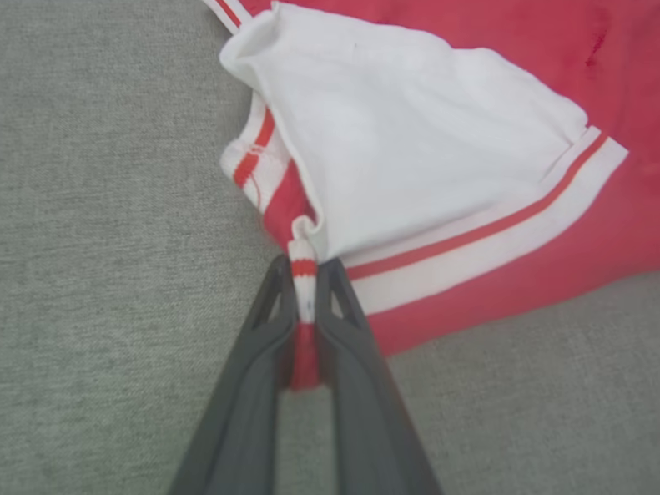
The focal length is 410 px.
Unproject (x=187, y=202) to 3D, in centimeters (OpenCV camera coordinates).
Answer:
(-5.5, -1.7, 15.6)

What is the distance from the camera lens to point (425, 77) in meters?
0.178

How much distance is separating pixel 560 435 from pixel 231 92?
0.628 feet

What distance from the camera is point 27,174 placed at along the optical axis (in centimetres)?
15.1

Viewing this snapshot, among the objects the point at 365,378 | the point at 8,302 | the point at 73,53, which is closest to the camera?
the point at 365,378

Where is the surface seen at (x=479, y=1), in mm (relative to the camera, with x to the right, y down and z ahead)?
(87, -144, 233)

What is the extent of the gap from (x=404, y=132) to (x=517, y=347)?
0.305 ft

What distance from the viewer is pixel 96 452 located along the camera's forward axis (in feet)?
0.401

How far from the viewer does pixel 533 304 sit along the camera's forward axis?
6.40 inches

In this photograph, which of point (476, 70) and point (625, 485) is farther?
point (476, 70)

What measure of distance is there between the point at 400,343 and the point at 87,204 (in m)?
0.126

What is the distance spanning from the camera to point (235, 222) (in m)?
0.156

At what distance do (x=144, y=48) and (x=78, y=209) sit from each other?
0.287ft

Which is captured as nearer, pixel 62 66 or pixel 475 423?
pixel 475 423

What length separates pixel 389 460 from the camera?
2.32 inches

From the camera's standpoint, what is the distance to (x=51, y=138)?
15.8 centimetres

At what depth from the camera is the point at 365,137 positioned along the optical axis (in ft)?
0.477

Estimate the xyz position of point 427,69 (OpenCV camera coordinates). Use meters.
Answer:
(0.044, -0.079, 0.180)

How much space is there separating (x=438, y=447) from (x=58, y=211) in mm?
159

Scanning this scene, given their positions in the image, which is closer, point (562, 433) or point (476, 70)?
point (562, 433)

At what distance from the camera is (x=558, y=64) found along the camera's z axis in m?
0.217

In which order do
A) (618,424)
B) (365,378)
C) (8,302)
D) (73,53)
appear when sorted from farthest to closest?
1. (73,53)
2. (618,424)
3. (8,302)
4. (365,378)

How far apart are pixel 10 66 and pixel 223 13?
98 mm
